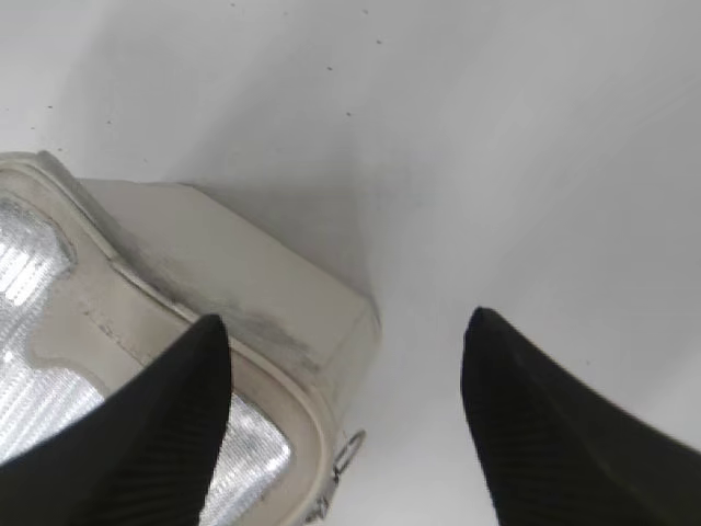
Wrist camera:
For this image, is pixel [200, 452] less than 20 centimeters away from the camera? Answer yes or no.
Yes
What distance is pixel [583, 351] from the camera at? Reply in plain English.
29 centimeters from the camera.
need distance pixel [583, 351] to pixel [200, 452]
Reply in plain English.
25 centimeters or so.
